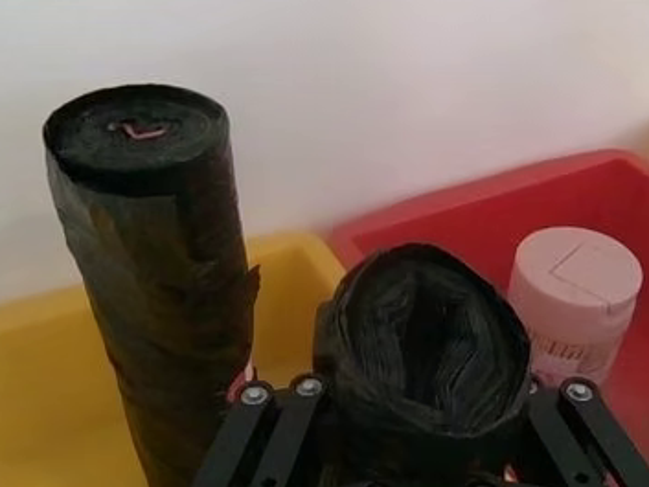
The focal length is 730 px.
The estimated depth of pixel (239, 282) from the camera is 7.9 inches.
The distance separating pixel (600, 30) and pixel (477, 90) is roughly 2.8 inches.
In camera coordinates, pixel (368, 293) has a depth of 6.0 inches.
From the lens, pixel (648, 0) is about 13.5 inches away.
The distance between the lens and pixel (182, 35) is 10.6 inches.
